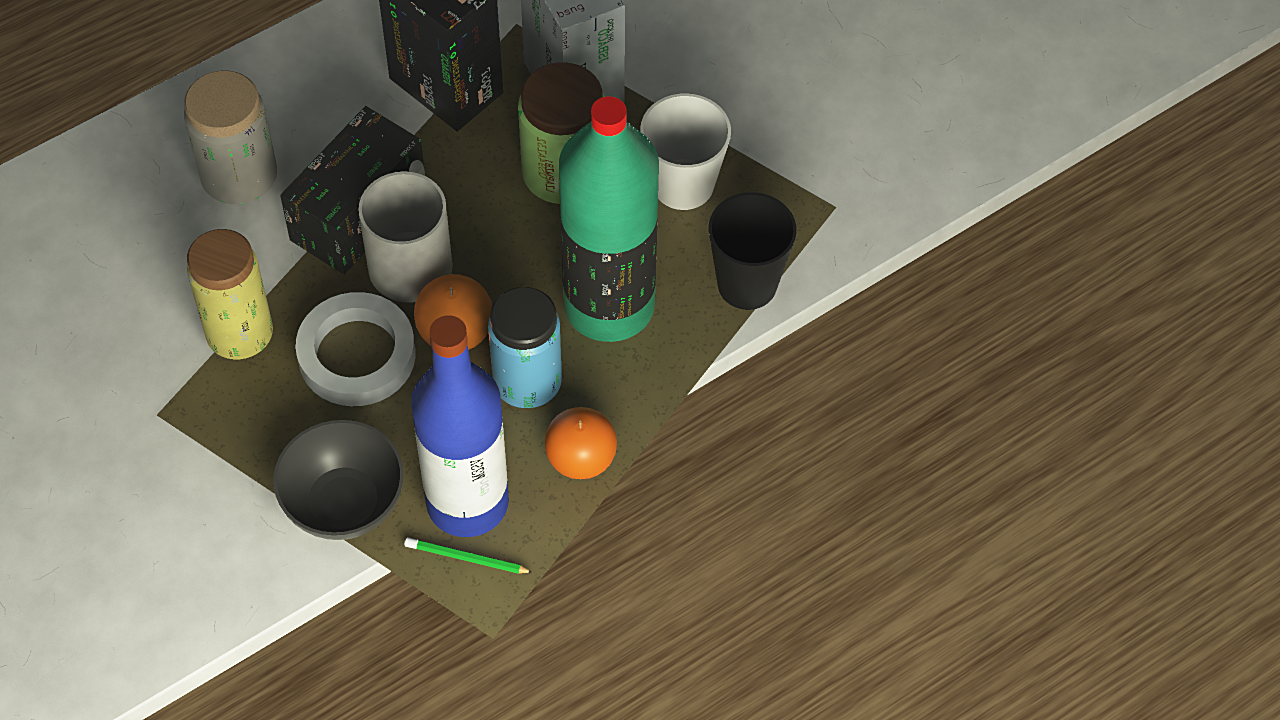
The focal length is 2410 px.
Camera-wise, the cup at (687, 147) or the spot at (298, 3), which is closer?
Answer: The cup at (687, 147)
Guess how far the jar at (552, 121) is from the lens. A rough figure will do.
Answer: 2.3 meters
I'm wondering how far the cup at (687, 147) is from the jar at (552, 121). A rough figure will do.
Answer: 0.2 meters
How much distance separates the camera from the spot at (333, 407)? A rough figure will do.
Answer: 2.3 meters
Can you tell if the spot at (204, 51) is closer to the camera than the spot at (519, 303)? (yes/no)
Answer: No
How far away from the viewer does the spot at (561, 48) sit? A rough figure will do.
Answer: 2.3 meters
